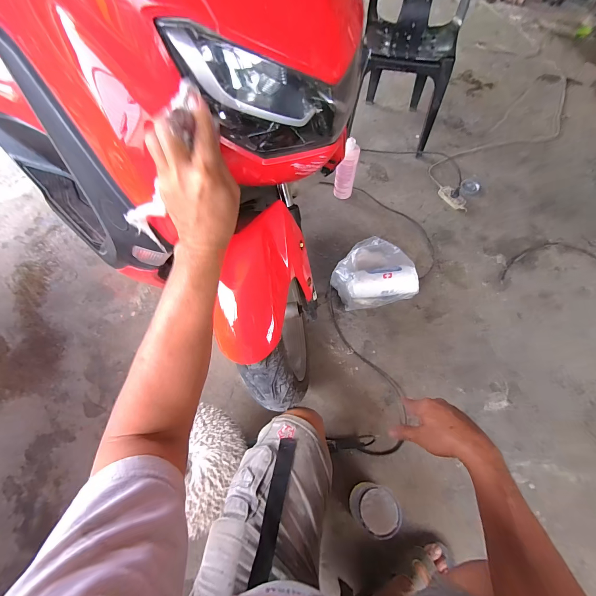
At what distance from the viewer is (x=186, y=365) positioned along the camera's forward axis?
1.078 ft

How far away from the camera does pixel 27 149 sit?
0.824 metres

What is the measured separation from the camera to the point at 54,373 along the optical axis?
92.5 cm

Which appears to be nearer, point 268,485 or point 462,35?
point 268,485

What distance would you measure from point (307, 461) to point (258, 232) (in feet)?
1.501

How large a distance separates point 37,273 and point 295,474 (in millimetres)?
1214

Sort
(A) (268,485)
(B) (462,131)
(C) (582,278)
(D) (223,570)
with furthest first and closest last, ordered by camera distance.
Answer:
(B) (462,131) > (C) (582,278) > (A) (268,485) > (D) (223,570)

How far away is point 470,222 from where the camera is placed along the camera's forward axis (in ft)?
3.977

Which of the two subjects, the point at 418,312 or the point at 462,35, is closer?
the point at 418,312

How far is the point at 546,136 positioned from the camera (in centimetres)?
149.7

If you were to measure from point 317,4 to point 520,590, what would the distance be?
678 millimetres

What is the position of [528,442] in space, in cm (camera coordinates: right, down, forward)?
(64.3, 40.3, 81.3)

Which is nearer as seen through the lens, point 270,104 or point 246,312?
point 270,104

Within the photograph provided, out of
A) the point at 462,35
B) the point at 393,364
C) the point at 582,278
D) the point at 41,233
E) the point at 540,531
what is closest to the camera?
the point at 540,531

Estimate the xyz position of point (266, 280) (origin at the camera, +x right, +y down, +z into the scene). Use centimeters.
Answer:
(-5.8, -3.1, 52.6)

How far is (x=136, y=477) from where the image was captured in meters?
0.252

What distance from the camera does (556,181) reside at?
142.2 cm

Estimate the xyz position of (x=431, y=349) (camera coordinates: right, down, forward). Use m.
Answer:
(0.429, 0.165, 0.934)

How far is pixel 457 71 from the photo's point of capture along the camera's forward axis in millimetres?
1752

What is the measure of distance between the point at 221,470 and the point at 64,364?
68.7 cm

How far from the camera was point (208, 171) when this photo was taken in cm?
30.1

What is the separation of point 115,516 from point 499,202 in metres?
1.506

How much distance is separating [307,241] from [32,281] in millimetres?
1051
